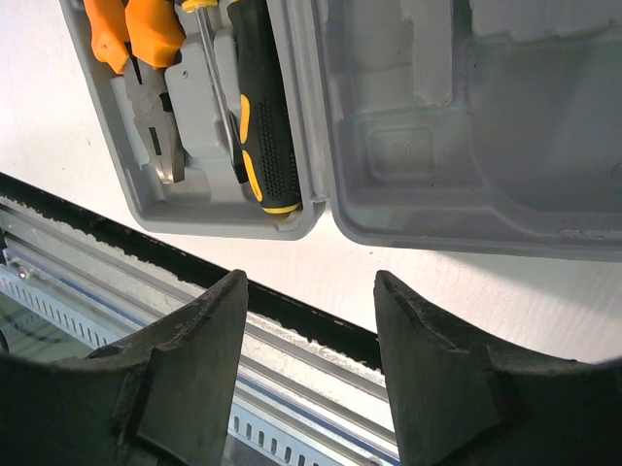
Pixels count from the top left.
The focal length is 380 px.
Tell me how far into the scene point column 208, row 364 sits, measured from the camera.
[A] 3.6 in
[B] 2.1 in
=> [A] 3.6 in
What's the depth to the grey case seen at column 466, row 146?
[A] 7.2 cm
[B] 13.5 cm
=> [B] 13.5 cm
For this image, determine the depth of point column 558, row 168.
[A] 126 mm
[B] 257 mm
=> [A] 126 mm
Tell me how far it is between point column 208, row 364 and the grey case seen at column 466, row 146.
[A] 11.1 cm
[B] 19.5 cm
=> [A] 11.1 cm
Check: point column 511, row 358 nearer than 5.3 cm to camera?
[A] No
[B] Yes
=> [A] No
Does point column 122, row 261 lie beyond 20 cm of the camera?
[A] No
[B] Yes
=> [B] Yes
